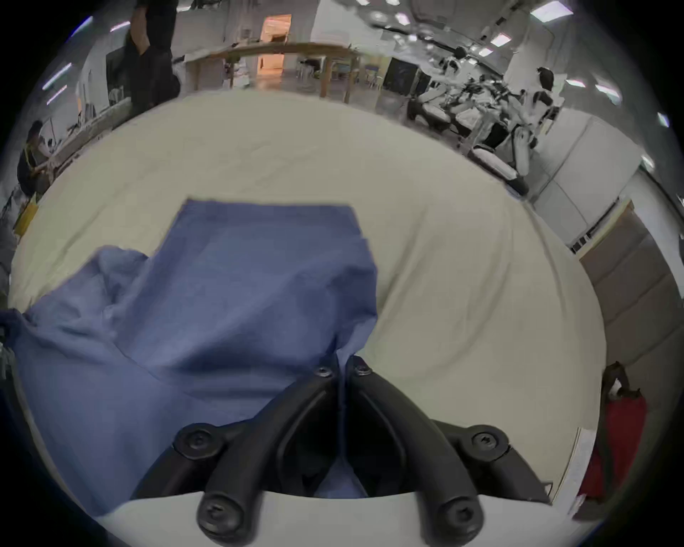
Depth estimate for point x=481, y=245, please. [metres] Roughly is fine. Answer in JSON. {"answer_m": 0.22}
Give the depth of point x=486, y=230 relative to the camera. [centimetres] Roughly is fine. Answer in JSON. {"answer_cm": 25}
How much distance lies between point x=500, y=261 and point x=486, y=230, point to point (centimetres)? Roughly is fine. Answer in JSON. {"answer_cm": 6}
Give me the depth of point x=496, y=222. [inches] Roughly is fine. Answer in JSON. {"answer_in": 11}
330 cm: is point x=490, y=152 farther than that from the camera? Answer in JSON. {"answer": false}
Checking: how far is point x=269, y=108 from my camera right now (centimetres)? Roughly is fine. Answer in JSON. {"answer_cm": 38}
